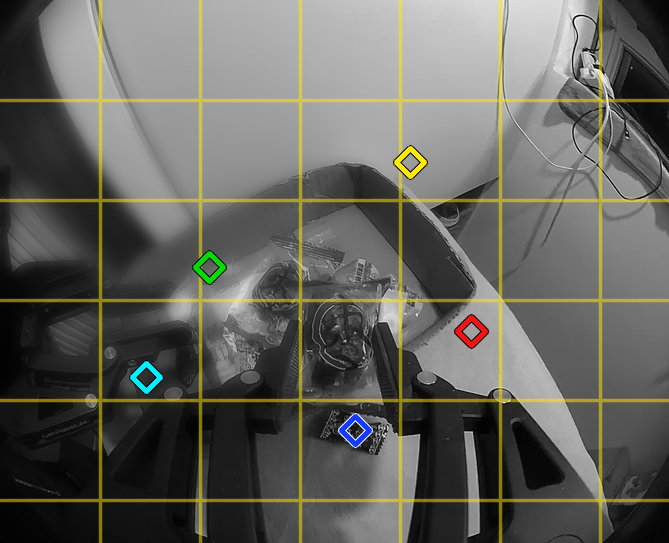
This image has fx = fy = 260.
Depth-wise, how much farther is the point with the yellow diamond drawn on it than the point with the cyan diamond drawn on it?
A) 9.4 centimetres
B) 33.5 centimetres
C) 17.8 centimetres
C) 17.8 centimetres
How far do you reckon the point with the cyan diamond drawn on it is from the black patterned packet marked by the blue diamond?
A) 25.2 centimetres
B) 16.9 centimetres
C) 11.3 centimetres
B) 16.9 centimetres
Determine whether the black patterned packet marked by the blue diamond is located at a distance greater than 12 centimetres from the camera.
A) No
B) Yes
B) Yes
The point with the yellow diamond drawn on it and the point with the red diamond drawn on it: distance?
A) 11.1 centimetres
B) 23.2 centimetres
B) 23.2 centimetres
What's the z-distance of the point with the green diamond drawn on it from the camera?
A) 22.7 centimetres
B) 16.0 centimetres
A) 22.7 centimetres
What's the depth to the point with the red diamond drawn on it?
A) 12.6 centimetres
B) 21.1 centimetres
B) 21.1 centimetres
